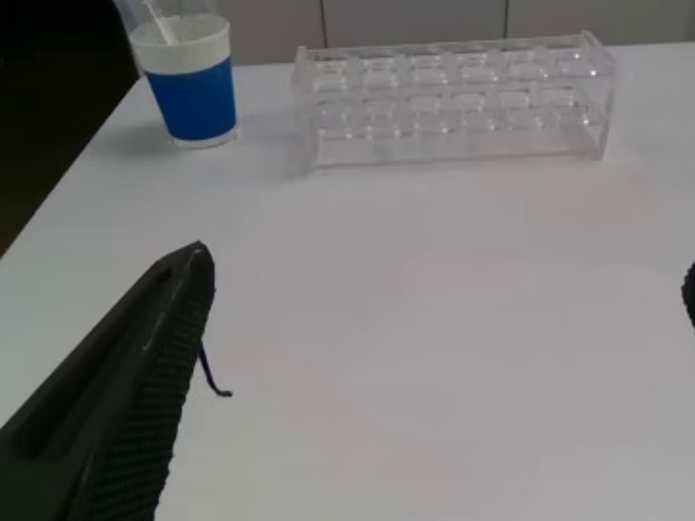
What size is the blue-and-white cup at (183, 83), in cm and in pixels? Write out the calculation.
True span ≈ 10.5 cm
Endpoints: (178, 17), (189, 147)
Span in the image = √((189 - 178)² + (147 - 17)²) = 130 px
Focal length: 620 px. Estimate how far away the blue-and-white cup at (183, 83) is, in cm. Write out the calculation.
Depth = focal length · true span / span in the image = 620 · 10.5 / 130 = 50.1 cm
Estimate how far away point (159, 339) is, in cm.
9.2
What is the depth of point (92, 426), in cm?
7.6
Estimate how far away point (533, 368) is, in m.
0.323
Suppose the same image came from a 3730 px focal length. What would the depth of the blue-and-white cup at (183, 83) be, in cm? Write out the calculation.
Depth = focal length · true span / span in the image = 3730 · 10.5 / 130 = 301.3 cm
